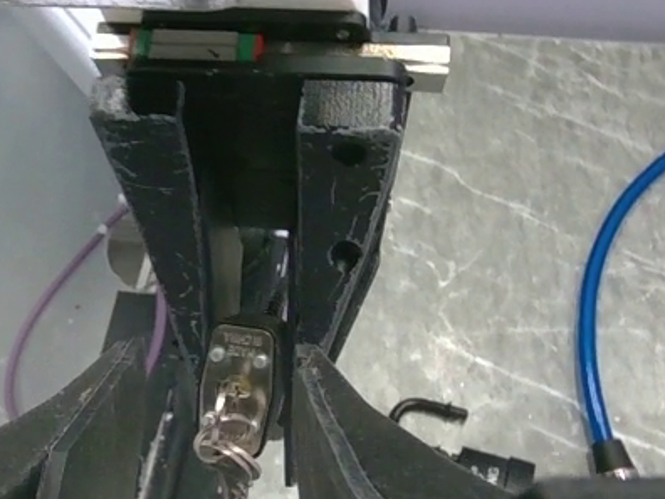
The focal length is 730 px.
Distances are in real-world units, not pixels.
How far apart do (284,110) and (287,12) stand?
2.0cm

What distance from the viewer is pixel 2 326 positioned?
564mm

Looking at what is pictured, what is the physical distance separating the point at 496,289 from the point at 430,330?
0.061 meters

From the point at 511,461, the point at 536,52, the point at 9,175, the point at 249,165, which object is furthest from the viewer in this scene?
the point at 536,52

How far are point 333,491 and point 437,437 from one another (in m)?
0.458

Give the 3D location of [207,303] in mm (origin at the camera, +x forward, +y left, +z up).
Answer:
(188, 33, -14)

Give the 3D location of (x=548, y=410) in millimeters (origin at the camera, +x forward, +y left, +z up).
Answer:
(530, -149, -114)

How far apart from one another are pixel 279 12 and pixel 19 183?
0.548m

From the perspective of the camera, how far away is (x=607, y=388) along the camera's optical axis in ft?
1.762

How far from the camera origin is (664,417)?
1.729ft

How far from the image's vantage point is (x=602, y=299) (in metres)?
0.571

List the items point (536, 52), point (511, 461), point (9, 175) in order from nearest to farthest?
point (511, 461)
point (9, 175)
point (536, 52)

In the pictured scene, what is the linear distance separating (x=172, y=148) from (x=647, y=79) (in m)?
0.608

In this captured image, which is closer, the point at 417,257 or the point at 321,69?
the point at 321,69

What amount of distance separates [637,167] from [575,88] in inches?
3.62

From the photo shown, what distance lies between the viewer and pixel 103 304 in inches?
22.50

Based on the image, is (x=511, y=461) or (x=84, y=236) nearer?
(x=511, y=461)

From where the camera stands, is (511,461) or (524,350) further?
(524,350)

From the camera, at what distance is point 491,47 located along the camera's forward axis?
2.277 ft

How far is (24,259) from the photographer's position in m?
0.593

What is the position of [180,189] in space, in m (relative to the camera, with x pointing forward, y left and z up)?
(0.168, 0.036, 0.014)

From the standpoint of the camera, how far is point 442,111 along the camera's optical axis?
661mm

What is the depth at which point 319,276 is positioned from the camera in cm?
18.3
